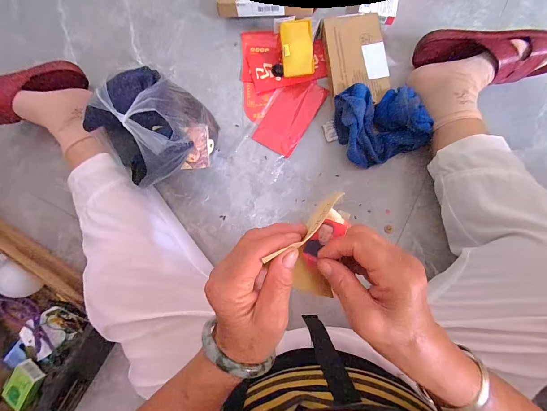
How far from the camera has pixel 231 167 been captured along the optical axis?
0.54 metres

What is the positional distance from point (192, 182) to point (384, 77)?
0.43m

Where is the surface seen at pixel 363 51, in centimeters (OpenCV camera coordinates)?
(17.5, -30.1, 51.2)

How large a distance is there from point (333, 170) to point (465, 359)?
0.37m

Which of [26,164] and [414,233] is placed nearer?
[414,233]

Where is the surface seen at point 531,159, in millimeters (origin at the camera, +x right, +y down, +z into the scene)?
(500, -88, 508)

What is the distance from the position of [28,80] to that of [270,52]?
46.2cm

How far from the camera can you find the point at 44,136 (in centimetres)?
56.7

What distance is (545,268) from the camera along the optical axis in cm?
31.6

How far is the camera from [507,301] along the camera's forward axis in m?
0.34

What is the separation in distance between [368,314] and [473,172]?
1.101ft

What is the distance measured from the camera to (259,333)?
0.651 feet

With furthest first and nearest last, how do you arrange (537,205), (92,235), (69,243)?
(69,243)
(92,235)
(537,205)

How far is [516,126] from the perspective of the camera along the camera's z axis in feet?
1.70

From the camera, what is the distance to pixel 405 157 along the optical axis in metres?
0.50

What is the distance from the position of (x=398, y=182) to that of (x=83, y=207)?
1.924 feet

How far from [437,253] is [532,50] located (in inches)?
14.46

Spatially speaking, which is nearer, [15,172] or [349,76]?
[349,76]

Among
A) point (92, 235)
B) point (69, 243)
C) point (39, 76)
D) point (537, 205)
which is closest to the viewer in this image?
point (537, 205)

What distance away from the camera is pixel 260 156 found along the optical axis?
0.54 metres

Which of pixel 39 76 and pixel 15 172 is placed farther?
pixel 15 172

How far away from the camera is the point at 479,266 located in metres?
0.37

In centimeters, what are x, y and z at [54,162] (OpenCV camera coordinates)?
(-47.3, -9.2, 56.6)
